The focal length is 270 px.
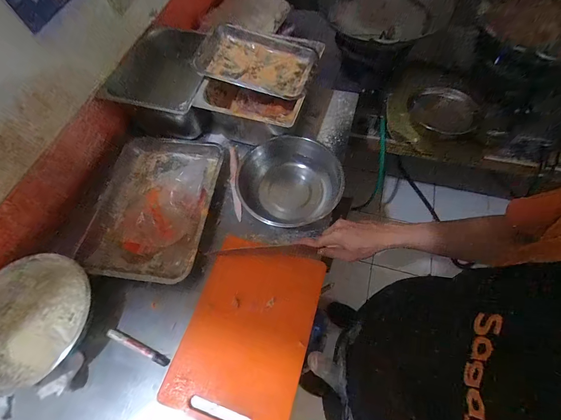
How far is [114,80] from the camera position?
0.732 metres

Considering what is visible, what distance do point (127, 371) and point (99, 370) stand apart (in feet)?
0.186

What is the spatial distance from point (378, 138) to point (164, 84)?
2.417 feet

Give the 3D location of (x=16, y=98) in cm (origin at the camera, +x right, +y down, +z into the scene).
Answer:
(-53.5, -22.6, 55.6)

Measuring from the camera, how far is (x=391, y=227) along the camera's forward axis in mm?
494

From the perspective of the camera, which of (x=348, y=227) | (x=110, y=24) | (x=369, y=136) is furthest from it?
(x=369, y=136)

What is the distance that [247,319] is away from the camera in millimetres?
577

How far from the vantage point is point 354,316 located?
52.8cm

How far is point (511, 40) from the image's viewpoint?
2.354 ft

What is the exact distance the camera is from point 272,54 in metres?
0.730

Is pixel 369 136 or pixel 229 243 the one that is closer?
pixel 229 243

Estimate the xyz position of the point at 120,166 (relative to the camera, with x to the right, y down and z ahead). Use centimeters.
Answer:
(-43.8, -12.0, 75.3)

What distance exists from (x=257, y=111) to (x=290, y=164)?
0.610ft

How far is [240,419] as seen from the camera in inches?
19.69

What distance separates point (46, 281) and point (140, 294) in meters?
0.219

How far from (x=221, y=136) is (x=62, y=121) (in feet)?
1.220

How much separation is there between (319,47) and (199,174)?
462 mm

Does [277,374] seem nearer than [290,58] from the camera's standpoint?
Yes

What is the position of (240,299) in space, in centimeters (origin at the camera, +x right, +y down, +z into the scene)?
(-8.5, 19.2, 58.9)

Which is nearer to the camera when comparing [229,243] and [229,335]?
[229,335]

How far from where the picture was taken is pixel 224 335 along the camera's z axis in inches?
22.27

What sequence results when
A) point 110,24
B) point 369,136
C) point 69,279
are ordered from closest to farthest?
point 69,279 < point 110,24 < point 369,136

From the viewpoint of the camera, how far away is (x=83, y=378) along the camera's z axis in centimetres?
54.2
